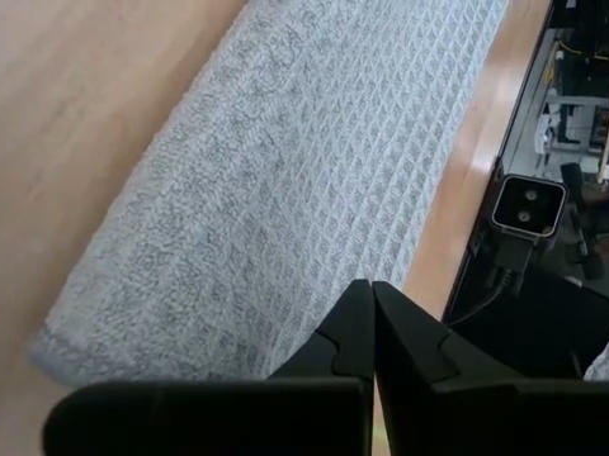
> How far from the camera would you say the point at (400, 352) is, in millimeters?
I'd estimate 72 millimeters.
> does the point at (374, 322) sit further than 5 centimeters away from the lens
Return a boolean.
true
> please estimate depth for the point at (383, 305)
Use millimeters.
The depth is 87 millimeters.
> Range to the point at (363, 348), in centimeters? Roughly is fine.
I'd estimate 7 centimeters.
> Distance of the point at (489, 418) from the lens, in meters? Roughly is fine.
0.04 meters or so.
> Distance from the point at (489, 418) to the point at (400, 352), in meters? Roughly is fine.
0.03 meters or so.
